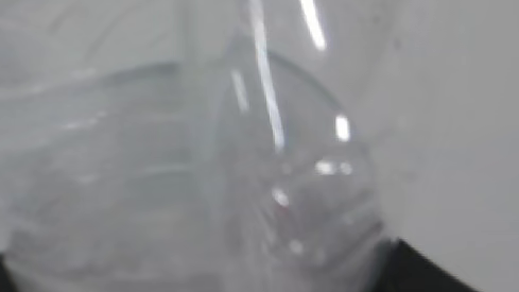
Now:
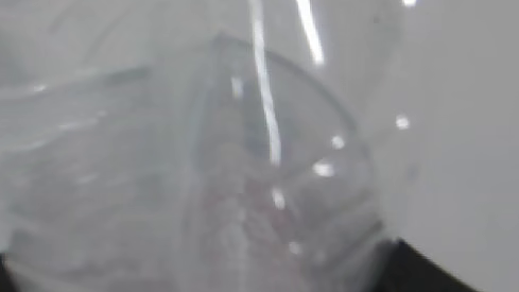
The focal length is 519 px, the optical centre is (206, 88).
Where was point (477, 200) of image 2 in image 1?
[503, 183]
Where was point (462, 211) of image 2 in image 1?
[488, 196]
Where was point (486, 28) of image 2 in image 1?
[505, 7]
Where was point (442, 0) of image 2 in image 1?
out of view
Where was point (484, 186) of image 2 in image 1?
[510, 169]
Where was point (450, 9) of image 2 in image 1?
out of view
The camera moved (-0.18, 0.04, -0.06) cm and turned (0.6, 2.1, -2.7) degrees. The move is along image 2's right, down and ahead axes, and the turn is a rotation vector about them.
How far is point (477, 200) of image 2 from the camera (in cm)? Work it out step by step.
Match in image 1: (503, 183)
Lens distortion: small
Corrected for the turn = (503, 183) rotated by (-0.6, -2.1, 2.7) degrees = (474, 200)
Parallax in x = 474 - 477 = -3 px, too small to triangulate
Depth ≈ 30.5 cm
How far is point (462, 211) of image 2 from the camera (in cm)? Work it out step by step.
Match in image 1: (488, 196)
Lens distortion: small
Corrected for the turn = (488, 196) rotated by (-0.6, -2.1, 2.7) degrees = (459, 212)
Parallax in x = 459 - 462 = -3 px, too small to triangulate
Depth ≈ 30.7 cm
